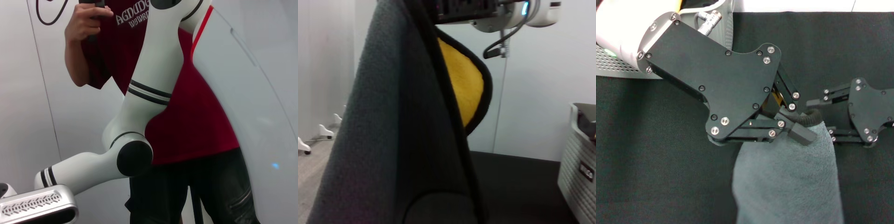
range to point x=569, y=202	1.8 ft
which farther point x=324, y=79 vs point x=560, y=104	point x=324, y=79
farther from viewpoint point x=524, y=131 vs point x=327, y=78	point x=327, y=78
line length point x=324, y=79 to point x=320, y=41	1.1 ft
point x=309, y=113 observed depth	7.7 ft
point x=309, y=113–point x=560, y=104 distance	7.1 ft
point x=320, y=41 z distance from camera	7.8 ft
